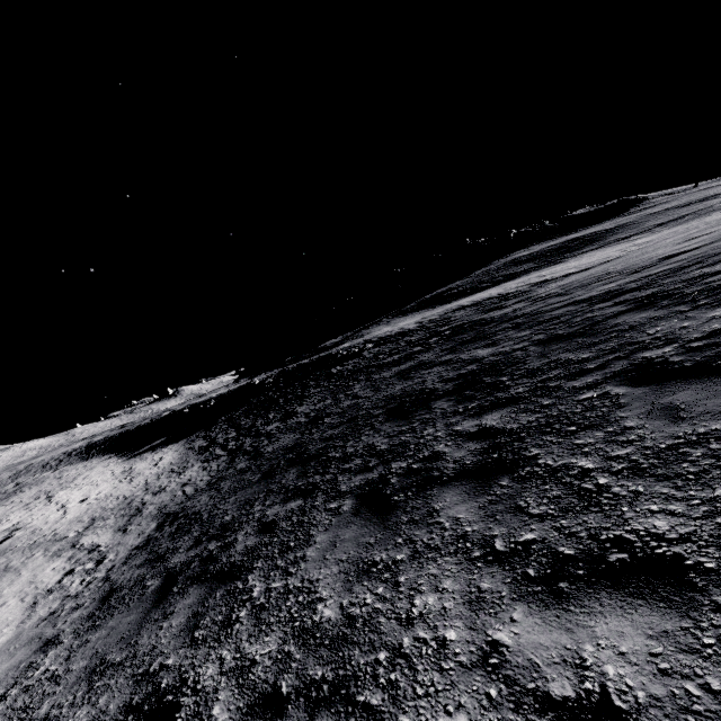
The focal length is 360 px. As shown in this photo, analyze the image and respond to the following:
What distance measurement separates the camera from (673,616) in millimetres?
1943

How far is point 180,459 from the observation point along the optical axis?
2111 centimetres

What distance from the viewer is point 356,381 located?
1859cm

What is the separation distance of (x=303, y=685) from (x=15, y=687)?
5.79 metres

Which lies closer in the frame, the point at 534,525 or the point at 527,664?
the point at 527,664

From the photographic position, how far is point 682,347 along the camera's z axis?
4.89m

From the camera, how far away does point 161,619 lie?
5.18m

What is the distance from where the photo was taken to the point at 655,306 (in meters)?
7.09

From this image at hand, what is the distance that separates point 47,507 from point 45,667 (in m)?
18.1

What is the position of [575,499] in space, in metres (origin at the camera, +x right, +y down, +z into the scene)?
(1.92, 1.24, 3.22)

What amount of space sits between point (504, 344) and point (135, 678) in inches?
402

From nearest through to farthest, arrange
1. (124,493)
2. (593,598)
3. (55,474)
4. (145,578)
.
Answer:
(593,598) < (145,578) < (124,493) < (55,474)

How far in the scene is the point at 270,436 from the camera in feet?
52.6

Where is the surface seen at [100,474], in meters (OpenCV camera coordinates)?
(-17.55, 7.73, 24.36)

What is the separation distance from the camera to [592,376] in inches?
216

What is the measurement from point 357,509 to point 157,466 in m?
20.2

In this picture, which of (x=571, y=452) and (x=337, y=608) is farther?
(x=571, y=452)

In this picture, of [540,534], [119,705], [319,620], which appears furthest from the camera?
[119,705]

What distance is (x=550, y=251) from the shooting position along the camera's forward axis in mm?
47406

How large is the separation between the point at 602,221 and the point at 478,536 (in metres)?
79.3

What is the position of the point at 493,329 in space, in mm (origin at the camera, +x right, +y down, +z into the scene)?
(5057, -1174, 13656)

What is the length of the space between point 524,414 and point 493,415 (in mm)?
637
